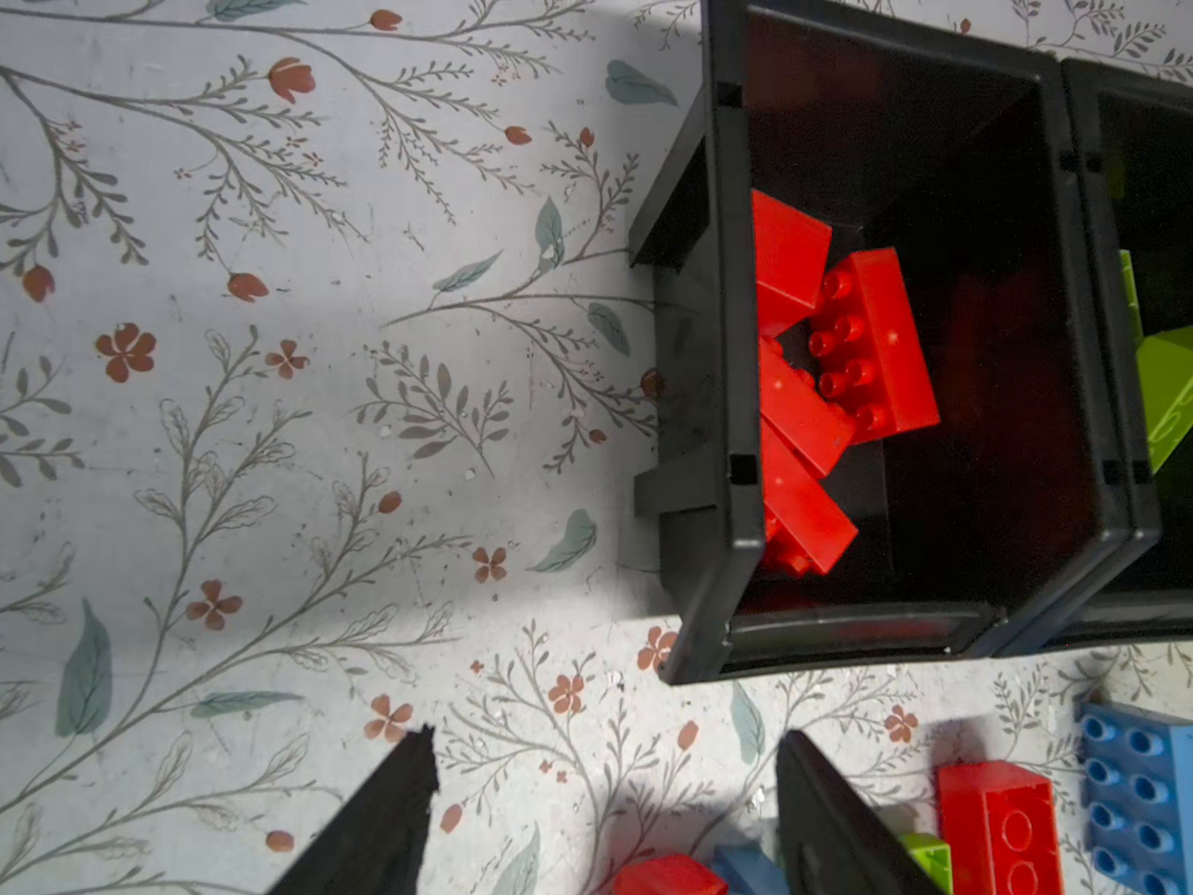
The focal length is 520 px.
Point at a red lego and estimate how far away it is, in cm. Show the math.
Location: (996, 802)
Edge pixels: (951, 853), (1056, 842)
Span in pixels = √((1056 − 951)² + (853 − 842)²) = 106 px
True span ≈ 3.7 cm
Depth = focal length × true span / span in pixels = 520 × 3.7 / 106 = 18.2 cm
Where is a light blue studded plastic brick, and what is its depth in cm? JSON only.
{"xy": [1151, 792], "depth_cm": 20.1}
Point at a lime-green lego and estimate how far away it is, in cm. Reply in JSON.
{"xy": [1187, 359], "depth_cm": 18.8}
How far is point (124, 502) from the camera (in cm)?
15.8
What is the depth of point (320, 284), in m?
0.179
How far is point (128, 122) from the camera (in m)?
0.171
